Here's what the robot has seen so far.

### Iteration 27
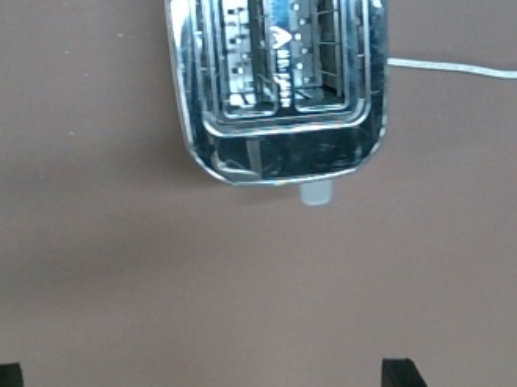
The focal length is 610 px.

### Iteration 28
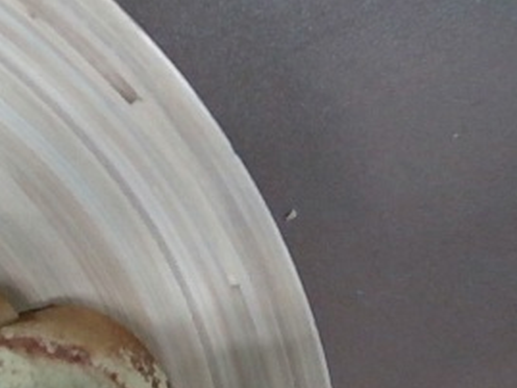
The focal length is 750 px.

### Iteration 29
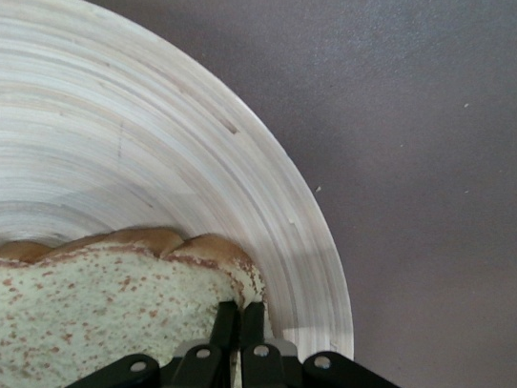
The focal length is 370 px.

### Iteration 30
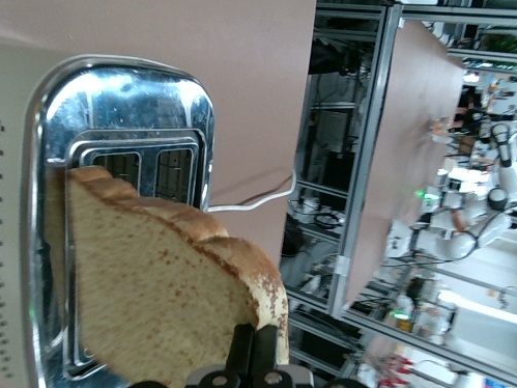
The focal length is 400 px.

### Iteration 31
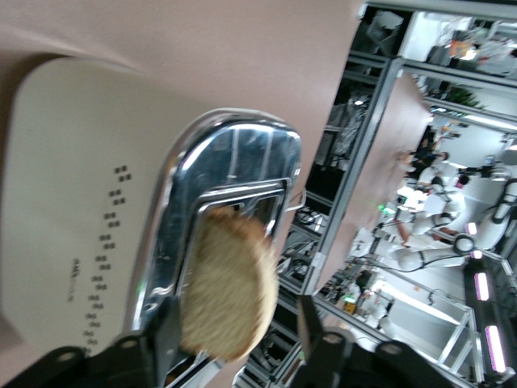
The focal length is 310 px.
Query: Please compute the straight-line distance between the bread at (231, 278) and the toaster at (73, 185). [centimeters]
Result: 10.8
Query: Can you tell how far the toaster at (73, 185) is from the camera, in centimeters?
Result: 18.4
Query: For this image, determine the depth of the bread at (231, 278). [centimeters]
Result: 18.6
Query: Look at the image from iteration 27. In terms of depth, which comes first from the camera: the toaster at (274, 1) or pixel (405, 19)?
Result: toaster at (274, 1)
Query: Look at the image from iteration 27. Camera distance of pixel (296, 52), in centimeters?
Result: 49.4
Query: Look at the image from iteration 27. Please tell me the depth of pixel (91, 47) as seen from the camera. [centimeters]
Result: 58.7
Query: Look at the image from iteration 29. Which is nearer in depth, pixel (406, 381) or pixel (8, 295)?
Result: pixel (8, 295)
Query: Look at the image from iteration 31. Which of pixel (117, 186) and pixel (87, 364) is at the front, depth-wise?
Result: pixel (87, 364)
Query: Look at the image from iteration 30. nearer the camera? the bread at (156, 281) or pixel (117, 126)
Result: bread at (156, 281)
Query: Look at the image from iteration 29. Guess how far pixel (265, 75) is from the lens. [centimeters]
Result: 17.5
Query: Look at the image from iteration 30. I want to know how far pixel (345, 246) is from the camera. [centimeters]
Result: 153.0
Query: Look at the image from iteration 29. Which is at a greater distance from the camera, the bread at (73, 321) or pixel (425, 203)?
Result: pixel (425, 203)
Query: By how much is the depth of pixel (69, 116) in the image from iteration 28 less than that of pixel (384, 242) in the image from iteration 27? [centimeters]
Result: 51.8
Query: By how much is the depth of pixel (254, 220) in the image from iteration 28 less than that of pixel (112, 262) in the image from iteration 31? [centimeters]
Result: 2.3
